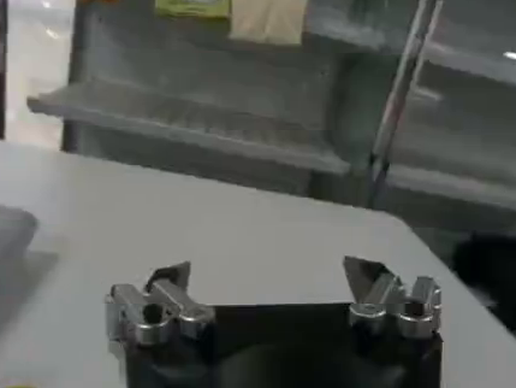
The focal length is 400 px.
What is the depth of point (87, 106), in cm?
107.7
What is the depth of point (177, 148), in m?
1.45
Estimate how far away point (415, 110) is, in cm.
147.6
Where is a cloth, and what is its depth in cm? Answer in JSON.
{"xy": [268, 3], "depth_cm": 100.5}
